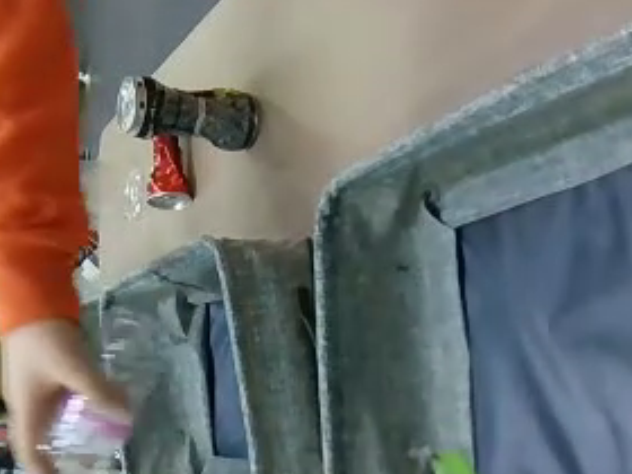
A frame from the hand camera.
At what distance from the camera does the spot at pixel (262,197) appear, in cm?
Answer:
76
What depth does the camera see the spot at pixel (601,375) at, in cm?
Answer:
40
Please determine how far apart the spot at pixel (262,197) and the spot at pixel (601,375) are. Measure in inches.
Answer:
17
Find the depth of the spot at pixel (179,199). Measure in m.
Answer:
0.92
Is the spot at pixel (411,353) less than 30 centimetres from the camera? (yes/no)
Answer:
no
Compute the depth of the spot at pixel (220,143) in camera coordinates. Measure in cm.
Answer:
78
